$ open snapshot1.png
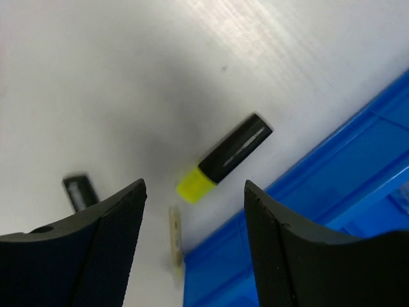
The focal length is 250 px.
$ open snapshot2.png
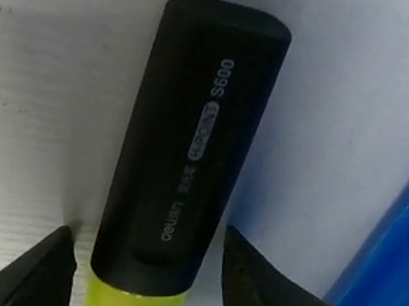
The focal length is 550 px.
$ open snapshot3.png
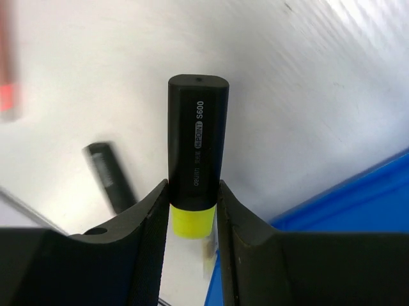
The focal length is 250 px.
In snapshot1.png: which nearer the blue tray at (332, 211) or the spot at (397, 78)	the blue tray at (332, 211)
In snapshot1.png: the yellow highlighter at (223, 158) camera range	0.227 meters
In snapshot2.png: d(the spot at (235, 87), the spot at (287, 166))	0.035 meters
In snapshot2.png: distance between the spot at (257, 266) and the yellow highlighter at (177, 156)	0.028 meters
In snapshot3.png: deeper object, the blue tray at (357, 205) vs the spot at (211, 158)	the blue tray at (357, 205)
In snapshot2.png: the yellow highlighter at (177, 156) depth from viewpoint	0.112 meters
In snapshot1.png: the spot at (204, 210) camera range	0.270 meters
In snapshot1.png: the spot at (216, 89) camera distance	0.214 meters
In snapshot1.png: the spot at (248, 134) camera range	0.221 meters
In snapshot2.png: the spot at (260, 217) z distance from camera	0.143 meters
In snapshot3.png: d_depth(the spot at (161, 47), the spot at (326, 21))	0.031 meters
